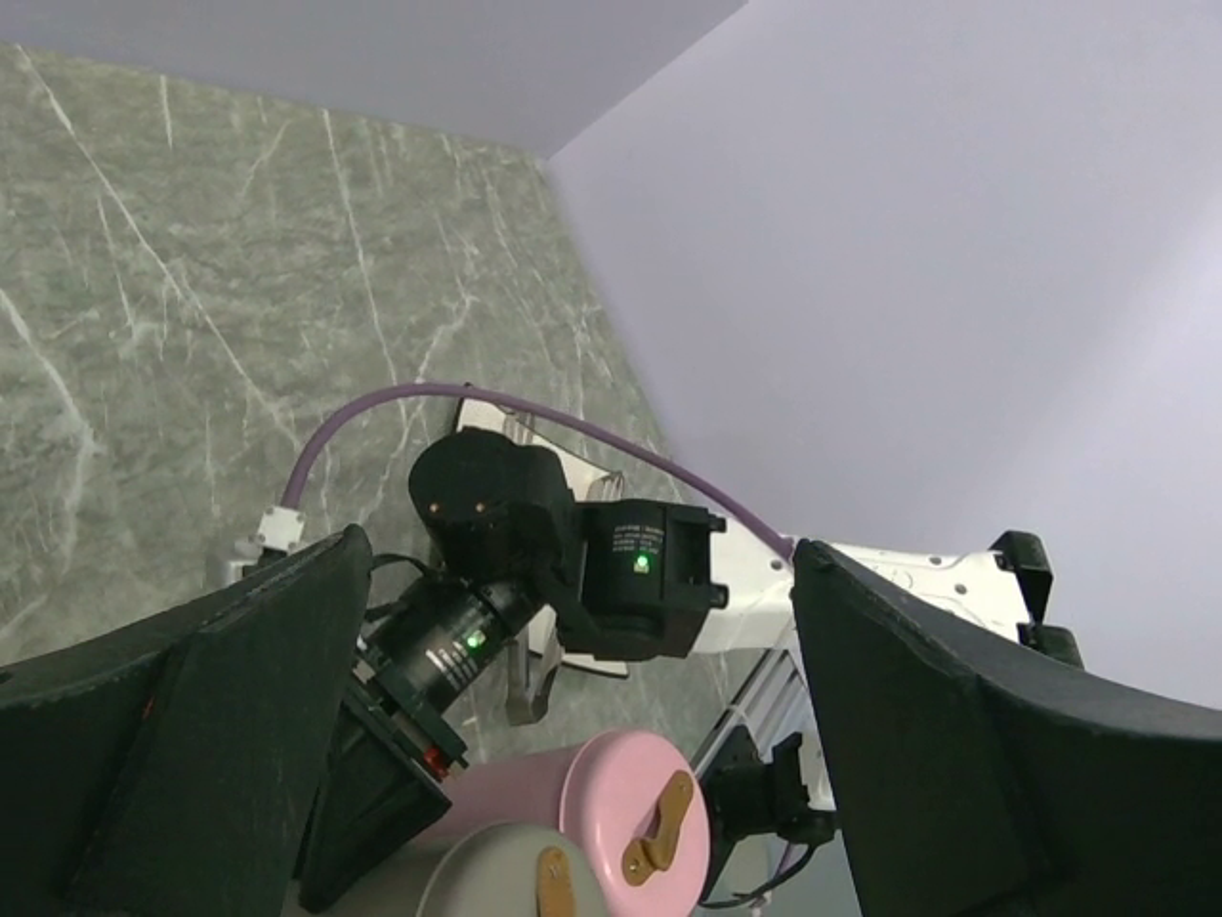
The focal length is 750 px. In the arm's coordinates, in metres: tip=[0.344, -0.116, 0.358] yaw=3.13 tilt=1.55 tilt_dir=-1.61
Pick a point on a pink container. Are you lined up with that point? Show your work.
Pink container: pixel (575, 812)
Going straight down, the gripper lands at: (16, 810)
Offset right in the picture ≈ 0.214 m
Offset up in the picture ≈ 0.016 m
Picture right, in the arm's axes = (cos(yaw), sin(yaw)) = (cos(3.13), sin(3.13)) = (-1.000, 0.012)
Picture up, in the arm's axes = (-sin(yaw), cos(yaw)) = (-0.012, -1.000)
Move = offset right × picture right + offset up × picture up = 0.214 × (-1.000, 0.012) + 0.016 × (-0.012, -1.000) = (-0.214, -0.013) m
New position = tip + move = (0.344, -0.116) + (-0.214, -0.013) = (0.130, -0.129) m
Length of the move = √((-0.214)² + (-0.013)²) = 0.214 m
Lined up (within 0.02 m)? 0.214 ≥ 0.02, so no
